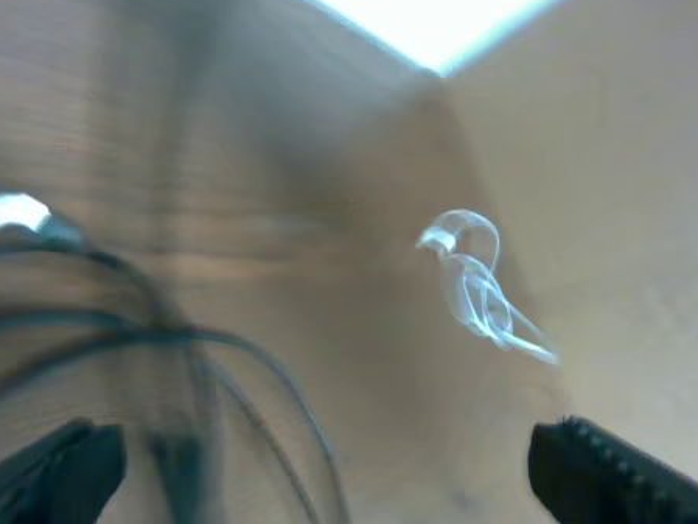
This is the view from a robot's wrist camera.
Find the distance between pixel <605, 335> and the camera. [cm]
71.6
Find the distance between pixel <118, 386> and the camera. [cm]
22.6
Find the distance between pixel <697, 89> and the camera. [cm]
66.2
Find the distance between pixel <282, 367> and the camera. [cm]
31.5
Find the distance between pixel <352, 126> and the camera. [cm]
53.0
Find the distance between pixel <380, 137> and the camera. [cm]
57.5
